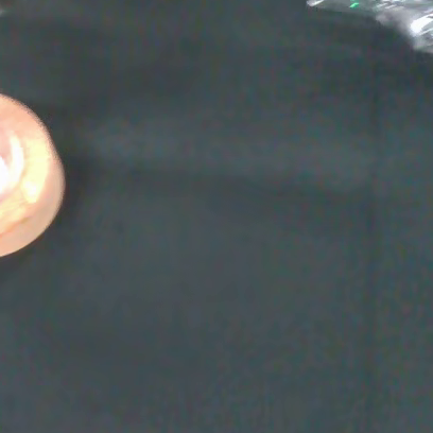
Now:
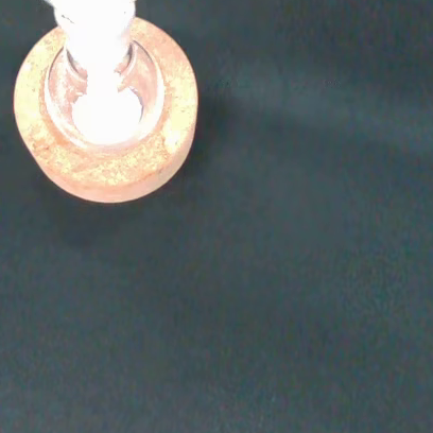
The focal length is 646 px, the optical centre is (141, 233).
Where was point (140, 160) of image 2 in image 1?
[5, 213]
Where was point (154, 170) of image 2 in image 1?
[18, 220]
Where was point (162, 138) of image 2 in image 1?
[23, 191]
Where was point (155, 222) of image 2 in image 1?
[35, 269]
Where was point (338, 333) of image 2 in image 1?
[209, 345]
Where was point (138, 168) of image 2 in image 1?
[4, 220]
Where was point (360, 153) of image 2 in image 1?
[210, 183]
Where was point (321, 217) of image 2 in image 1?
[182, 243]
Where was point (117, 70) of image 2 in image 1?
out of view
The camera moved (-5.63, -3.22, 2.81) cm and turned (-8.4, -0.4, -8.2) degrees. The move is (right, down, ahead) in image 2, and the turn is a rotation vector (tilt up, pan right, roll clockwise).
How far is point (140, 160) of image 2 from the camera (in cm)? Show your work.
In image 1: (5, 213)
Lens distortion: small
Without the rotation = (5, 213) rotated by (8.4, 0.4, 8.2) degrees = (18, 98)
Shift in x = 18 - 140 = -122 px
Pixels from centre = 18 - 141 = -123 px
Depth = (focal length · move right - pixels from centre · move ahead) / shift = (646 · (-5.63) - (-123) · 2.81) / (-122) = (-3636.98 - (-345.63)) / (-122) = -3291.35 / (-122) = 27.0 cm
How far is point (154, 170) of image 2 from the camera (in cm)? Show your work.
In image 1: (18, 220)
Lens distortion: small
Without the rotation = (18, 220) rotated by (8.4, 0.4, 8.2) degrees = (31, 107)
Shift in x = 31 - 154 = -123 px
Pixels from centre = 31 - 141 = -110 px
Depth = (focal length · move right - pixels from centre · move ahead) / shift = (646 · (-5.63) - (-110) · 2.81) / (-123) = (-3636.98 - (-309.1)) / (-123) = -3327.88 / (-123) = 27.1 cm
